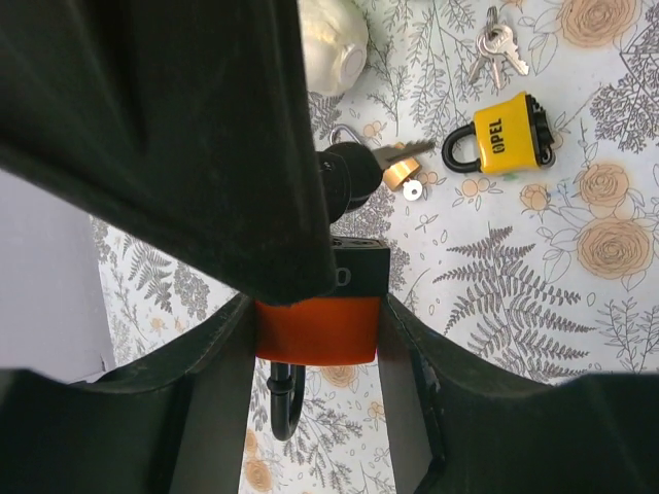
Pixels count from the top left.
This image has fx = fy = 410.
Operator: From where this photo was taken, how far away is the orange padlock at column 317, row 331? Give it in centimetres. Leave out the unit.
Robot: 13
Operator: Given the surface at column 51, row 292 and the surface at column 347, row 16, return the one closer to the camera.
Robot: surface at column 347, row 16
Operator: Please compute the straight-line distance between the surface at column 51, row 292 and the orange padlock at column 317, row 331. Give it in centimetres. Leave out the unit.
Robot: 54
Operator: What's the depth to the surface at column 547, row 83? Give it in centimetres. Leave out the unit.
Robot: 26
